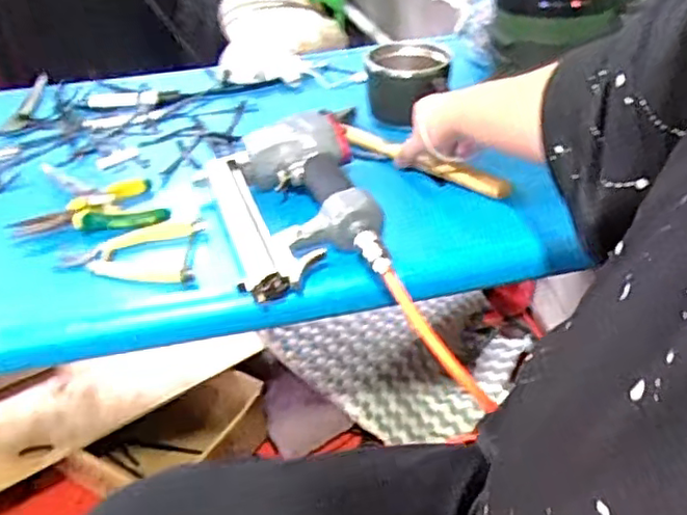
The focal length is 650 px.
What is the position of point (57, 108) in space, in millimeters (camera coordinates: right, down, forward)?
(-400, -208, 915)

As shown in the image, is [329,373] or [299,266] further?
[329,373]

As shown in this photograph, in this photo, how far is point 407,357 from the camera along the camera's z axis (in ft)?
3.44

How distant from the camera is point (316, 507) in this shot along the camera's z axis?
0.39 metres

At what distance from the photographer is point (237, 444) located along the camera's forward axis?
96.8 cm

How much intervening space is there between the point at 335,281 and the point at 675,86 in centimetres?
34.9

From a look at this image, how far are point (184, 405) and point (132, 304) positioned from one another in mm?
514

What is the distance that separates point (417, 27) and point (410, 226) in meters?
1.13

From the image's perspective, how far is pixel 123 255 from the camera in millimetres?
630

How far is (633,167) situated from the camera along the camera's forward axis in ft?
1.07

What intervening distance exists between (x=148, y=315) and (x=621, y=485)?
44.9cm

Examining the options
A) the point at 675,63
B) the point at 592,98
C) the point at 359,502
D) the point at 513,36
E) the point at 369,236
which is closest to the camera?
the point at 675,63

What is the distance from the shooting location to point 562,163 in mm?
472

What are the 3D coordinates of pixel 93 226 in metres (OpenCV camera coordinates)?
(-0.250, -0.030, 0.651)

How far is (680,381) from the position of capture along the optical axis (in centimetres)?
17.4

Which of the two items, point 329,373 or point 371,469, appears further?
point 329,373

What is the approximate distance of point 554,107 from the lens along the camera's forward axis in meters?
0.47

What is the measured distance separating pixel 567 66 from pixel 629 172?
161 millimetres

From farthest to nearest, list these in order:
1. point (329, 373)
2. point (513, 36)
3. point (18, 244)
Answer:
point (329, 373) → point (513, 36) → point (18, 244)

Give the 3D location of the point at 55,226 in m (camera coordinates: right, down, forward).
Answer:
(-0.287, -0.030, 0.650)

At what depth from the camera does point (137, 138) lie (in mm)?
842

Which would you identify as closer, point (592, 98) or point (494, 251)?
point (592, 98)
